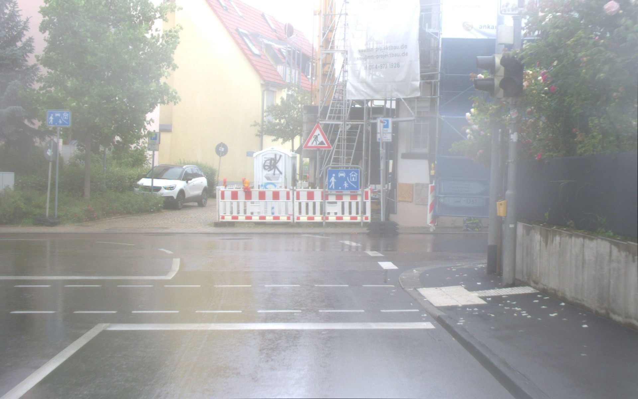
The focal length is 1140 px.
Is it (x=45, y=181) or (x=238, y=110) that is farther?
(x=238, y=110)

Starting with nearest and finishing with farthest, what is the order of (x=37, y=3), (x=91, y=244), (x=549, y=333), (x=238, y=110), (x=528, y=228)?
(x=549, y=333), (x=528, y=228), (x=91, y=244), (x=37, y=3), (x=238, y=110)

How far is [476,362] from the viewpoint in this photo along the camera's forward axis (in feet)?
31.2

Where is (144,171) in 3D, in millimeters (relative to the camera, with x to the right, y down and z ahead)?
(-6403, -897, 42248)

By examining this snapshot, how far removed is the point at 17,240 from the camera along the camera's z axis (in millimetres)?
32751

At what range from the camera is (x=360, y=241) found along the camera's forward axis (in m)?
26.0

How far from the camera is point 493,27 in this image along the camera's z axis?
29.6 metres

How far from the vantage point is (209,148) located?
5802cm

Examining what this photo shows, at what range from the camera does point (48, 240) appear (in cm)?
3298

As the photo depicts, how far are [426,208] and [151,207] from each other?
1067 cm

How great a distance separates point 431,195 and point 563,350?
22107 millimetres

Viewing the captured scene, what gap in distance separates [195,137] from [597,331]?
48628 millimetres

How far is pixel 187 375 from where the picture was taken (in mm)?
8821

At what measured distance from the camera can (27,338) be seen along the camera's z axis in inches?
1377

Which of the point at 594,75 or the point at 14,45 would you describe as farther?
the point at 14,45

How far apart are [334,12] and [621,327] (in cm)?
2957

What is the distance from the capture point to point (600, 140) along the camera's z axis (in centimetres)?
1351

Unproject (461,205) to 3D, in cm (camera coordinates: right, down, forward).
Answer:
(389, 28, 3056)

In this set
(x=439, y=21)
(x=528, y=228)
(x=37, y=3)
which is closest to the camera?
(x=528, y=228)

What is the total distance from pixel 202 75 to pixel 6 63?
22858 mm

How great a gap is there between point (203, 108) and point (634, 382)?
5115 cm

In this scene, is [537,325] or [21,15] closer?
[537,325]

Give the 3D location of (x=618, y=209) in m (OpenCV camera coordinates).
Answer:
(3.00, 0.14, 11.33)
